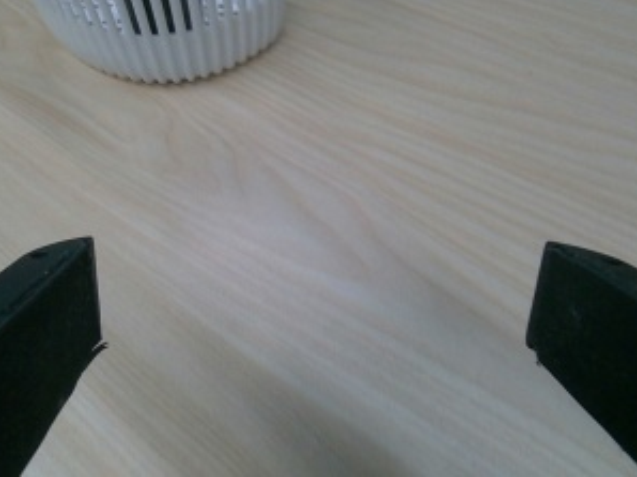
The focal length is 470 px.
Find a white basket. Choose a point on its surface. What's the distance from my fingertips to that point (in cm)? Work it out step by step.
Where the fingertips would meet: pixel (303, 247), depth: about 11.2 cm
White basket: pixel (161, 22), depth: about 20.5 cm
Ahead = object depth - fingertip depth = 20.5 - 11.2 = 9.3 cm
Right of the fingertips: about -5.5 cm
Down from the fingertips: about -9.4 cm
Total distance = sqrt(ahead^2 + right^2 + down^2) = sqrt(9.3^2 + (-5.5)^2 + (-9.4)^2) = 14.3 cm
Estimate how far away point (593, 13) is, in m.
0.263
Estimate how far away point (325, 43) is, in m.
0.255
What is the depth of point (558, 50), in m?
0.247
